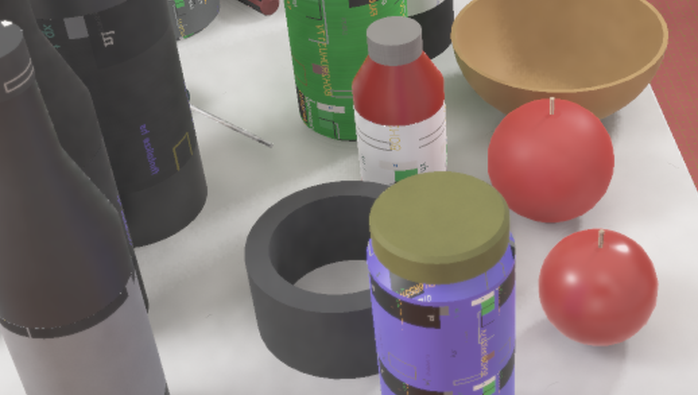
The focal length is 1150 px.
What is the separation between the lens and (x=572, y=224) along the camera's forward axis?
659 mm

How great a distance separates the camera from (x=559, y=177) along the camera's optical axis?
2.029 ft

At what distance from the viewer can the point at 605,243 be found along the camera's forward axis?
564 mm

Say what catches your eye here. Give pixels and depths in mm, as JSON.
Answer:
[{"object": "jar", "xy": [445, 325], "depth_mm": 453}, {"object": "bottle", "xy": [399, 105], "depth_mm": 627}]

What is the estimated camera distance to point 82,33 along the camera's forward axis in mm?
585

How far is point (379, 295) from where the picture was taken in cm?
46.4

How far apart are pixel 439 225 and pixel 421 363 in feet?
0.20

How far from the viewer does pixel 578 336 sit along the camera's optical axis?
56.6cm

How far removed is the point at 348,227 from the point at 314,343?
8.7 cm

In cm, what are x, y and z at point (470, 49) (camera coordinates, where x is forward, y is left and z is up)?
(75.8, -8.1, 9.8)

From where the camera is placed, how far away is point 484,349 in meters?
0.47

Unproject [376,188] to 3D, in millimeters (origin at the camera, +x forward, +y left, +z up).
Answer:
(624, -15, 5)

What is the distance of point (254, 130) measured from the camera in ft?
2.49
